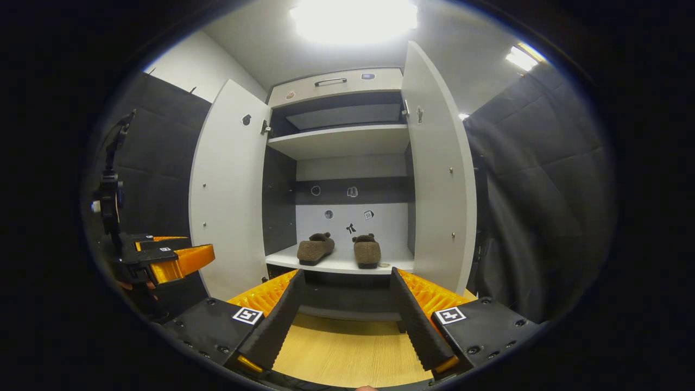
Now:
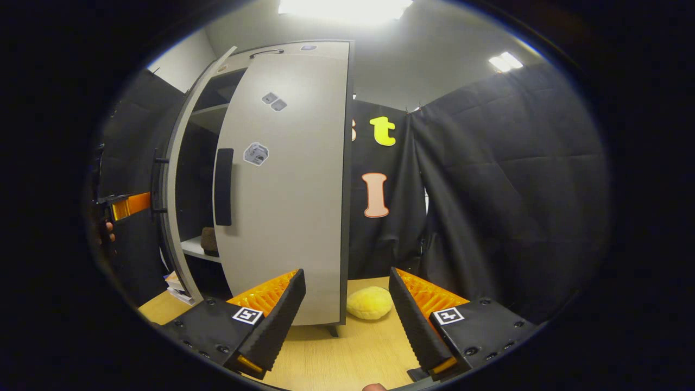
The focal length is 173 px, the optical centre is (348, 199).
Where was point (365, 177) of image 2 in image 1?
hidden
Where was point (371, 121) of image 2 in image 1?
hidden
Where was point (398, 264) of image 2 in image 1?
hidden
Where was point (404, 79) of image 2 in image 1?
hidden
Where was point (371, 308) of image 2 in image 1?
hidden
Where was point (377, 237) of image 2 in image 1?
hidden
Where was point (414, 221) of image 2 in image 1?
hidden
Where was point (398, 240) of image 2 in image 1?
hidden
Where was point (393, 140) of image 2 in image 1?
hidden
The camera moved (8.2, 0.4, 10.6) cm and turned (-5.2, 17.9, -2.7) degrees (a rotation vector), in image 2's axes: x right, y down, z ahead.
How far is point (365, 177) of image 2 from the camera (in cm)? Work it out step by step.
Same point in image 1: hidden, so can't triangulate
Depth by eye ≈ 107.1 cm
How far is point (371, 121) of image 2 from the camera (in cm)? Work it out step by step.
Same point in image 1: hidden, so can't triangulate
Depth by eye ≈ 113.1 cm
